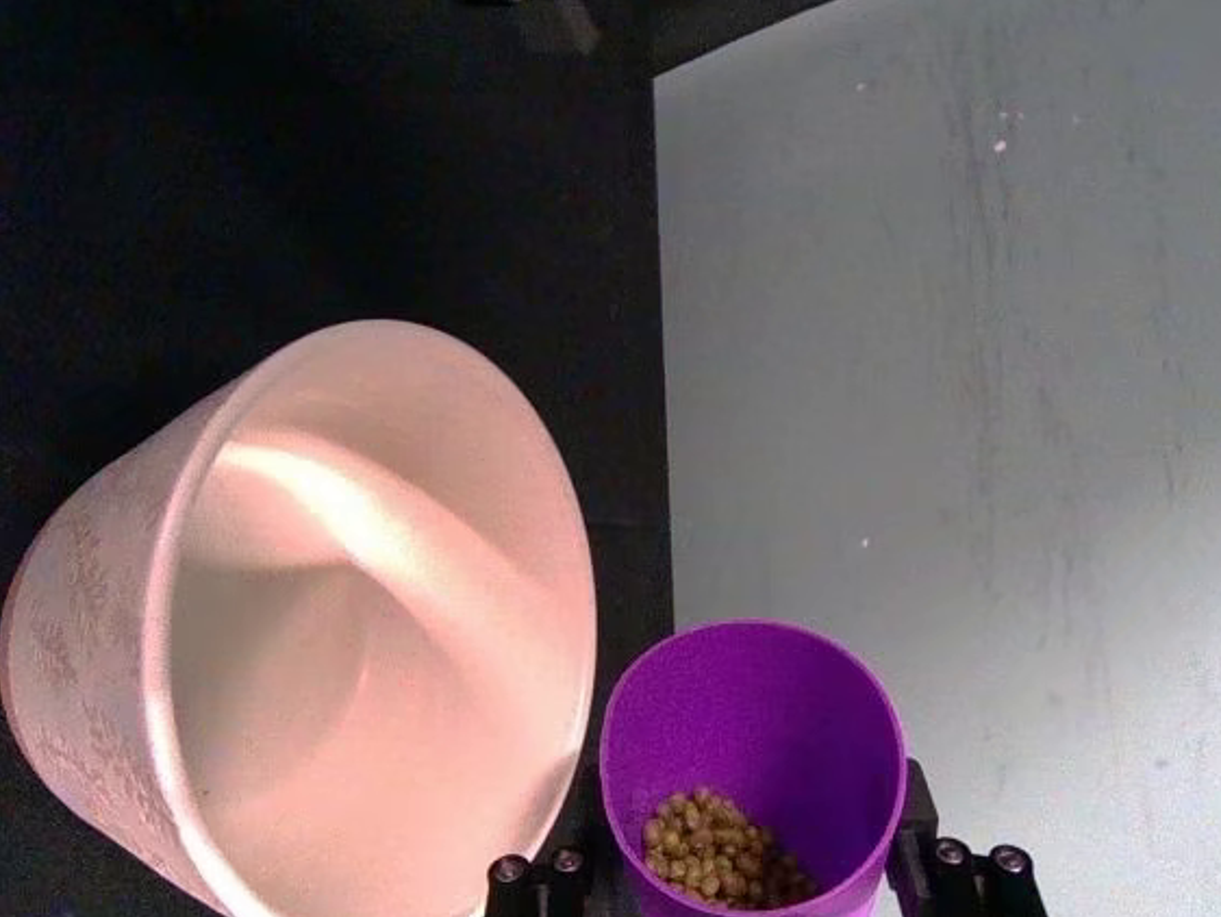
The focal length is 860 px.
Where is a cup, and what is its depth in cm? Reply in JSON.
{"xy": [298, 639], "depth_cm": 23.2}
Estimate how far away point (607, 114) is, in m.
0.454
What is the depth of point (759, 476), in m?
0.772
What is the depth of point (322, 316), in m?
0.266
